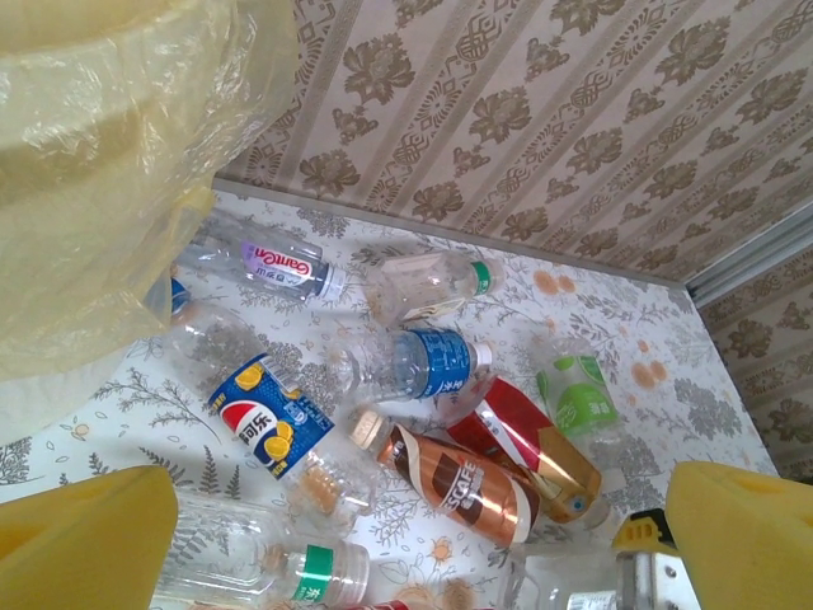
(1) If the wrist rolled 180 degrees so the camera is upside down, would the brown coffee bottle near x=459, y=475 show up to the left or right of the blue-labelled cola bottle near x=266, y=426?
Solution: left
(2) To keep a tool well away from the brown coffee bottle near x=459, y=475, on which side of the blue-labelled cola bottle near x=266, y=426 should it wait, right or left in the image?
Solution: left
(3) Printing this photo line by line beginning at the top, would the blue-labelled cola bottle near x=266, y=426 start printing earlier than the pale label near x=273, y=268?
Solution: no
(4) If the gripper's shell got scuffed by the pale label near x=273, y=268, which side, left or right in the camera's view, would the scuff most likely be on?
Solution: left
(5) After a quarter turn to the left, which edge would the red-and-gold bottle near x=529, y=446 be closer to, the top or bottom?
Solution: top
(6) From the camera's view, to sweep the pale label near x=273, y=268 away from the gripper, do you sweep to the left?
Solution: yes
